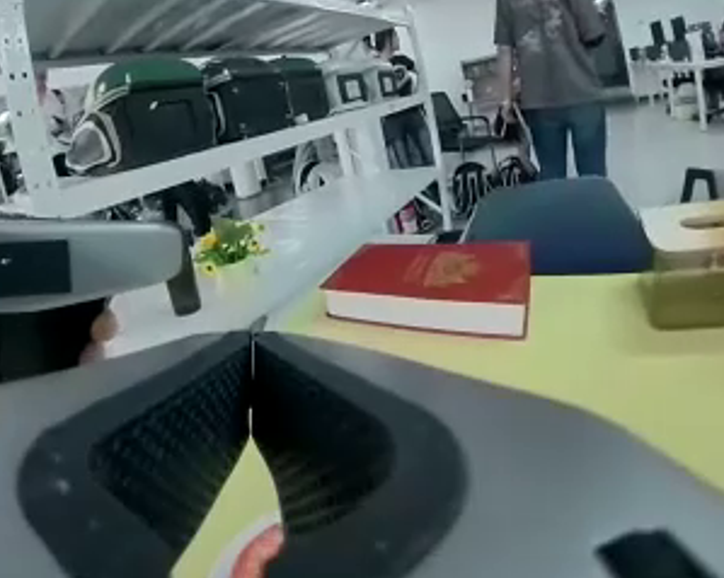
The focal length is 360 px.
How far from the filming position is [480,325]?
48.3 cm

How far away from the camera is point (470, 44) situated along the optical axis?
4722 millimetres

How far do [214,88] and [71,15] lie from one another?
41.3 cm

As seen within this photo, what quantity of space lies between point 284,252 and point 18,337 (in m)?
1.110

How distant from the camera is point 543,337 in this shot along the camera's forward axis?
0.462 metres

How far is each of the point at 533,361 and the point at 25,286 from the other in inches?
18.16

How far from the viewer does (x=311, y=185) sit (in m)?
2.416

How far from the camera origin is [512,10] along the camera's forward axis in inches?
56.12

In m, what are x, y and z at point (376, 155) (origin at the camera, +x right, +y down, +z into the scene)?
(0.122, -0.849, 2.330)

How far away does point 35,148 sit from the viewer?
378 millimetres

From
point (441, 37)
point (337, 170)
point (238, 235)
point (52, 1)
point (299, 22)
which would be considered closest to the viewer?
point (52, 1)

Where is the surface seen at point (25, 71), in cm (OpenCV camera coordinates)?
(-49.9, -29.7, 32.5)

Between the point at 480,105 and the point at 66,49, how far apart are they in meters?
5.544

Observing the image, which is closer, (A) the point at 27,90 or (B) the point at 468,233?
(A) the point at 27,90

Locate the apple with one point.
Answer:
[248,576]

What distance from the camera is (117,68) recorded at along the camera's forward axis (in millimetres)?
537

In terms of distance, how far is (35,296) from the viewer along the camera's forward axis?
9.6cm

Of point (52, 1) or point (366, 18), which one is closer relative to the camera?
point (52, 1)
